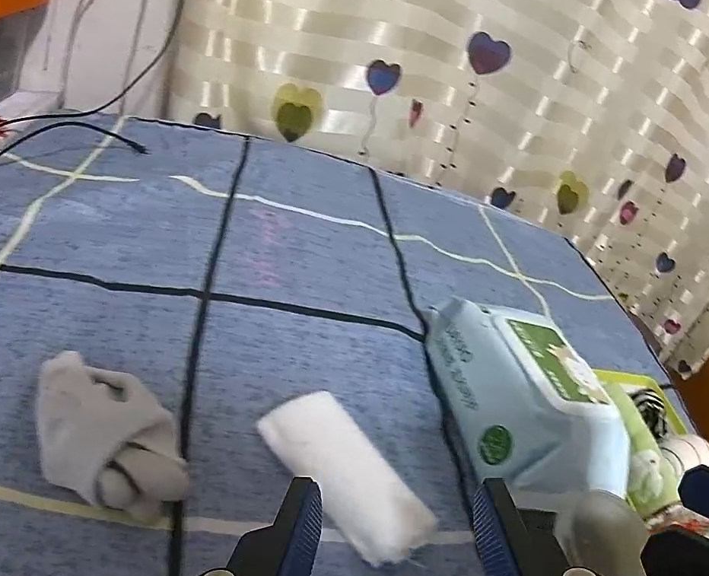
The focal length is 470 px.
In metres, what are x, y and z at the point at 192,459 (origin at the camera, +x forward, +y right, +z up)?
(0.213, -0.083, -0.083)

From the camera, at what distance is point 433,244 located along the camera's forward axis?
493 mm

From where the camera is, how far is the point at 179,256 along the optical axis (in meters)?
0.33

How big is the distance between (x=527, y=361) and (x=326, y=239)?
222 millimetres

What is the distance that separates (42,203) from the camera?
0.33 m

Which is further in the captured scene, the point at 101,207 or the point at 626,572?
the point at 101,207

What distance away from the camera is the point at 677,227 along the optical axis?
32.50 inches

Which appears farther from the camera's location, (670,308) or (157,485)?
(670,308)

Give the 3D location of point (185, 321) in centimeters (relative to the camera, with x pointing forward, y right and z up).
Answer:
(28.4, -10.8, -1.8)

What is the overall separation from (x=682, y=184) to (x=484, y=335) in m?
0.79

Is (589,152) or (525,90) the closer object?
(525,90)

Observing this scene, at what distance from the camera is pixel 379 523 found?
0.20 meters

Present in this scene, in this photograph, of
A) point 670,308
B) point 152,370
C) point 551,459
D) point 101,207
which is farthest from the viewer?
point 670,308

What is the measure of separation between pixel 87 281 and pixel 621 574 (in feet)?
1.20

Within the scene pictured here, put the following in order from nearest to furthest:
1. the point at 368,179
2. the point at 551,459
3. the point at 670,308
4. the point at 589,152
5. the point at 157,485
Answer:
the point at 157,485, the point at 551,459, the point at 368,179, the point at 589,152, the point at 670,308

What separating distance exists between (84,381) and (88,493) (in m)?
0.05

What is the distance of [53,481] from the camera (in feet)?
0.55

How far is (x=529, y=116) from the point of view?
0.63 meters

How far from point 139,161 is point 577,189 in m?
0.67

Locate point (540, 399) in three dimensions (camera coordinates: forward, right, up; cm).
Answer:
(24.3, 10.5, -6.1)

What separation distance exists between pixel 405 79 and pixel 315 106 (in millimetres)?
122

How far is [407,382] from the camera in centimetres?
30.7

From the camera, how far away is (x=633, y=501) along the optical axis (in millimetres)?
245
